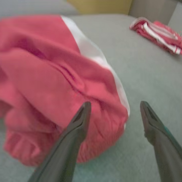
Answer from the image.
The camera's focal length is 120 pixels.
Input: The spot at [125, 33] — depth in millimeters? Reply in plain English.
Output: About 381mm.
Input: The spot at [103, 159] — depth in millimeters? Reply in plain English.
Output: About 141mm.
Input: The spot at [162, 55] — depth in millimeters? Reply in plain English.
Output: About 322mm.
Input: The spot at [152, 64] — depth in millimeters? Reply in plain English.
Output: About 279mm.
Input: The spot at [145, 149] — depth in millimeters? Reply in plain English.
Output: About 155mm.
